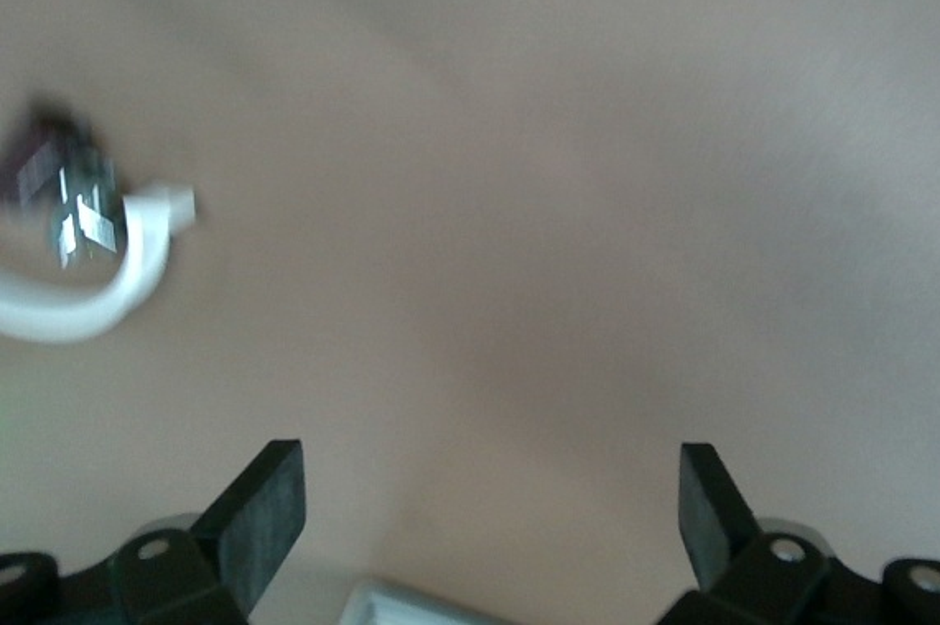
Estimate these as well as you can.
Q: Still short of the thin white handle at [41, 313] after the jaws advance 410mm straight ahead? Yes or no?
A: no
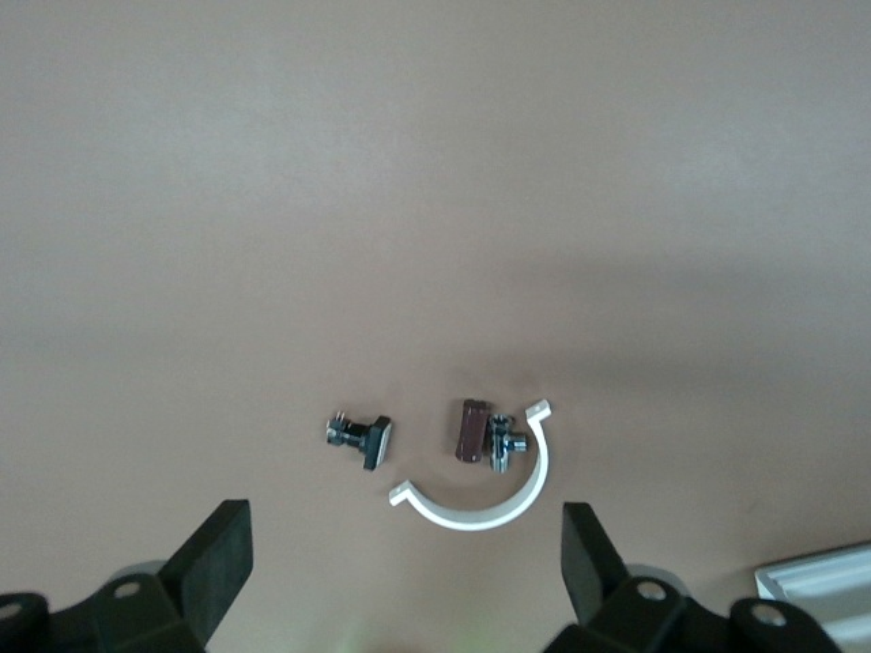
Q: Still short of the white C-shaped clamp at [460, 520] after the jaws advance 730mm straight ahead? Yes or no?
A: no
